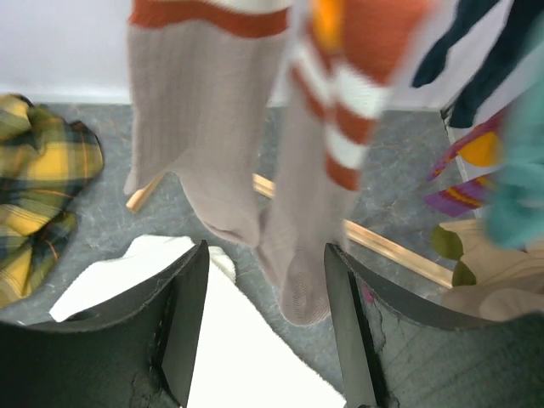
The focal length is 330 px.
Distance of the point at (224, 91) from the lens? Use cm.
about 15.4 centimeters
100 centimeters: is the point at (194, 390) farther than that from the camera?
no
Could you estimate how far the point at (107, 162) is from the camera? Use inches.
about 21.9 inches
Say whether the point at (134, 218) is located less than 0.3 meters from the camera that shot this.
no
